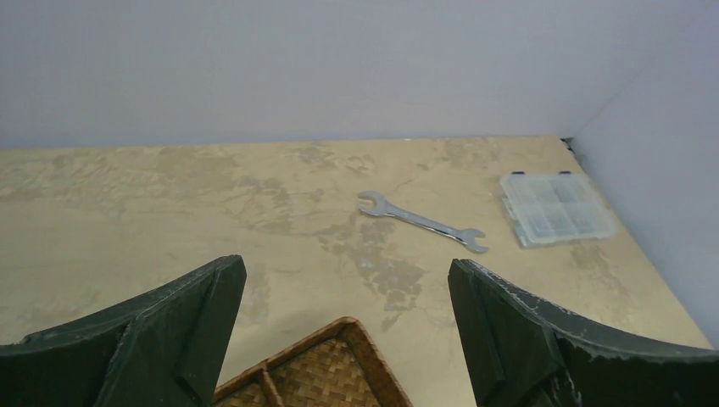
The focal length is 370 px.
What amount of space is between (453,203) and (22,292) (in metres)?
0.60

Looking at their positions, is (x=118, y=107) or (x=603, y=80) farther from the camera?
(x=603, y=80)

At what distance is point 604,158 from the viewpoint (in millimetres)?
828

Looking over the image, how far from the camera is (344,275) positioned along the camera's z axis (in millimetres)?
517

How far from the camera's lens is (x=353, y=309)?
49.2cm

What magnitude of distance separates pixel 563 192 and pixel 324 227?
0.46 meters

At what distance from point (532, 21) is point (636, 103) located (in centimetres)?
37.3

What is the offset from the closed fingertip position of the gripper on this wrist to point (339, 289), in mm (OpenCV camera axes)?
(-27, 91, 354)

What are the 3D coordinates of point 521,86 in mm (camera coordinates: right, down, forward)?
(292, -222, 678)

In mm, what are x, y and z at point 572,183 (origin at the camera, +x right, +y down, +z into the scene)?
(406, -42, 708)

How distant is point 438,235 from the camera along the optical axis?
601 millimetres

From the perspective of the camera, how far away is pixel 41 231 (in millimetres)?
441

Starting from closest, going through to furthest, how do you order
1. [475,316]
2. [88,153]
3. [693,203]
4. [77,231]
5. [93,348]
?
[93,348] < [475,316] < [77,231] < [88,153] < [693,203]

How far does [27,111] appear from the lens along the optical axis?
1.499 ft

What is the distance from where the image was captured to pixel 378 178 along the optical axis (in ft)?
2.10

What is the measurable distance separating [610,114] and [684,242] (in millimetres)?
304

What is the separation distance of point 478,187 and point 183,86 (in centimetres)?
51.9

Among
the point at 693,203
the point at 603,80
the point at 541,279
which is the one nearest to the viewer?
the point at 541,279

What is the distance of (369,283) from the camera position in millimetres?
520

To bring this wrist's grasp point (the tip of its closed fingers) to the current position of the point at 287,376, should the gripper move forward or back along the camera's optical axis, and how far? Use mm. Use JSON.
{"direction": "forward", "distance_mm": 273}

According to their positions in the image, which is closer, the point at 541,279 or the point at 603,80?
the point at 541,279

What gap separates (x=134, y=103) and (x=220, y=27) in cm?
16.6

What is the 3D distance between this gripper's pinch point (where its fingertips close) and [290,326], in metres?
0.34

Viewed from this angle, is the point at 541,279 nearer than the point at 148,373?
No

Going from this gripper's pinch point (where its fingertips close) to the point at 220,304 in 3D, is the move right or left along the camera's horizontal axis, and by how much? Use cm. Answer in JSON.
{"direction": "left", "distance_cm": 4.2}

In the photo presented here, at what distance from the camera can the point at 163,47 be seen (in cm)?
43.9

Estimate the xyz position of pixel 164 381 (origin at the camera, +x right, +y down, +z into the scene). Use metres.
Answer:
(-0.049, 0.044, 0.089)
